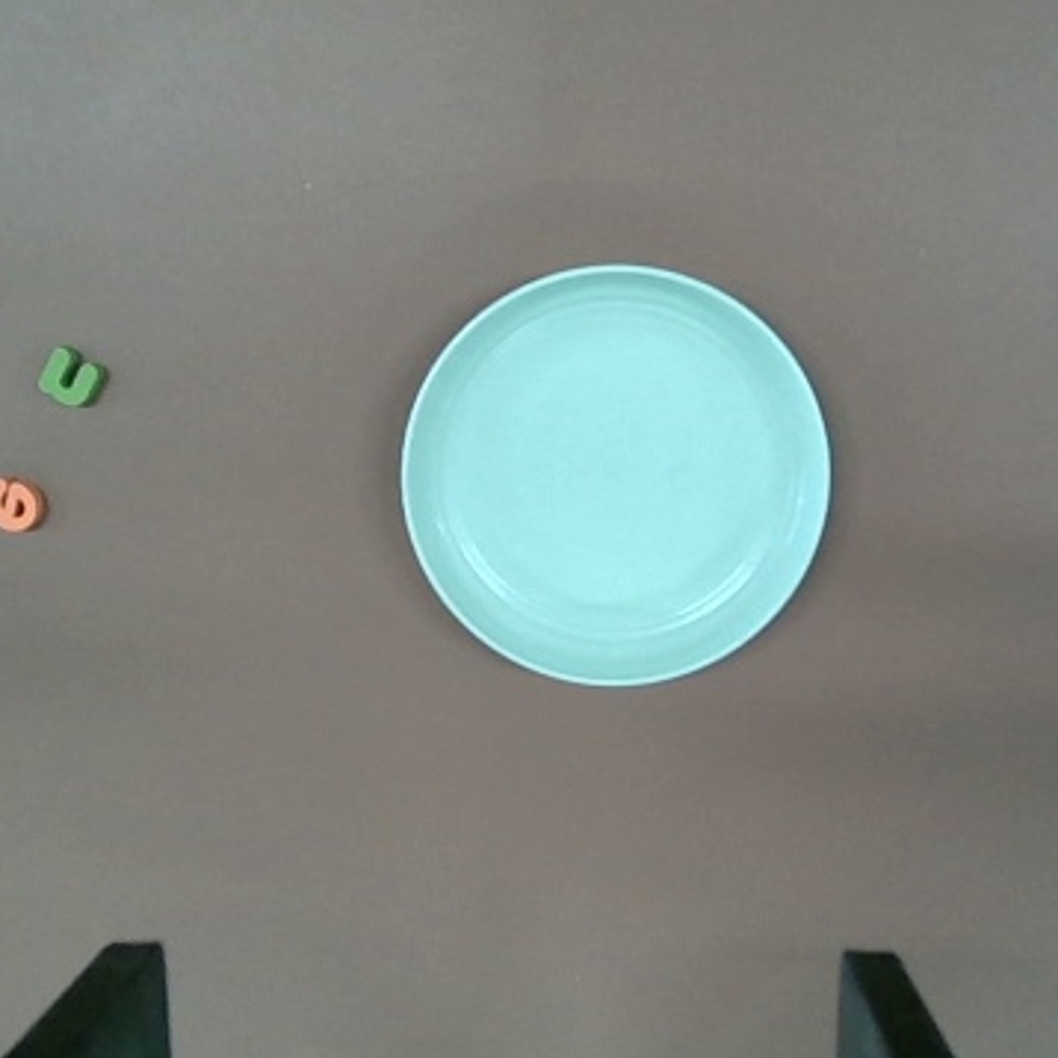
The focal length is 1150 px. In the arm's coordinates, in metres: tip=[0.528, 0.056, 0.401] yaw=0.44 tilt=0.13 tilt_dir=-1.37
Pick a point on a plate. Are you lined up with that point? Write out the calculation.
Plate: at (619, 459)
Where the gripper would land: (583, 488)
Offset right in the picture ~ 0.018 m
Offset up in the picture ~ 0.014 m
Picture right, in the arm's axes = (cos(yaw), sin(yaw)) = (cos(0.44), sin(0.44)) = (0.905, 0.426)
Picture up, in the arm's axes = (-sin(yaw), cos(yaw)) = (-0.426, 0.905)
Move = offset right * picture right + offset up * picture up = 0.018 * (0.905, 0.426) + 0.014 * (-0.426, 0.905) = (0.010, 0.020) m
New position = tip + move = (0.528, 0.056) + (0.010, 0.020) = (0.538, 0.076) m
Length of the move = sqrt(0.010**2 + 0.020**2) = 0.022 m
Lined up (within 0.02 m)? 0.022 >= 0.02, so no
